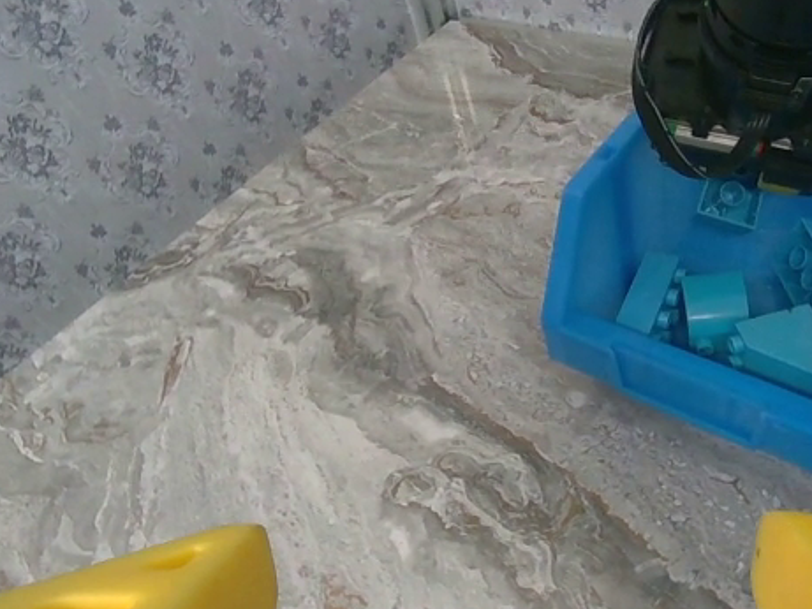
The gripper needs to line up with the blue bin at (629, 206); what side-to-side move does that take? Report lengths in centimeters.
6.4 cm right, more or less.

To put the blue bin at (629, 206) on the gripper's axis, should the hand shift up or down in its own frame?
Move the gripper down.

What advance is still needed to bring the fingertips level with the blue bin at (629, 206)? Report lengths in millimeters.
Approximately 269 mm.

